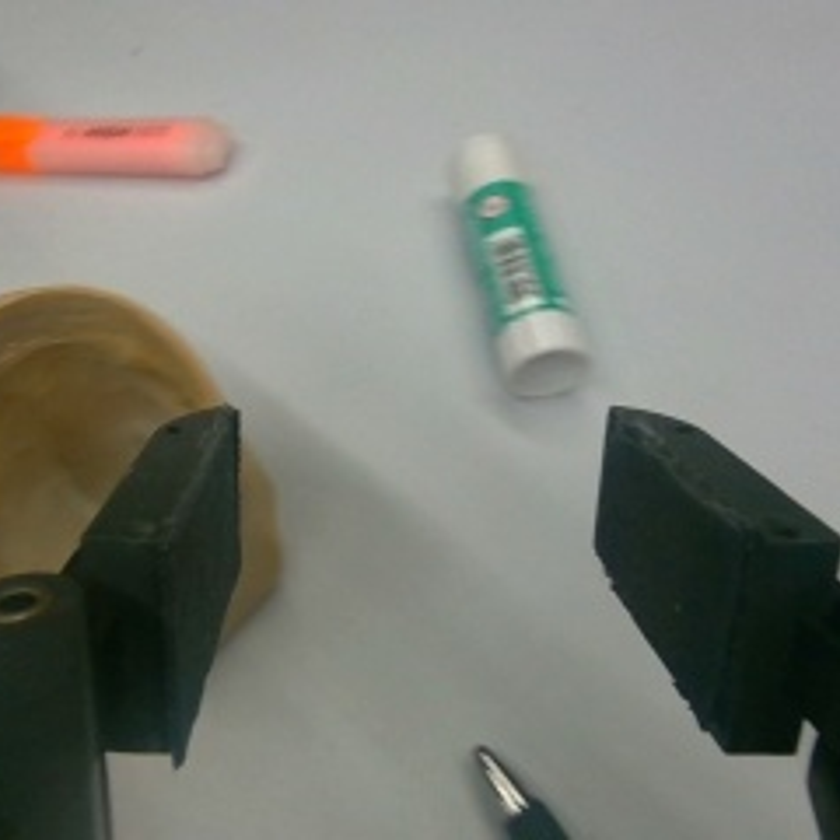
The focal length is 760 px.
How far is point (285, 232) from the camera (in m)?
0.283
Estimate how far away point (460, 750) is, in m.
0.181
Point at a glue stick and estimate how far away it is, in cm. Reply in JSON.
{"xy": [537, 327], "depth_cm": 21.6}
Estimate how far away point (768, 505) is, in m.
0.073
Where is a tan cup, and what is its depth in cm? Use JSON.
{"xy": [71, 372], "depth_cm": 19.0}
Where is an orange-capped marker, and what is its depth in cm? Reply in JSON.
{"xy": [1, 145], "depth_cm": 31.3}
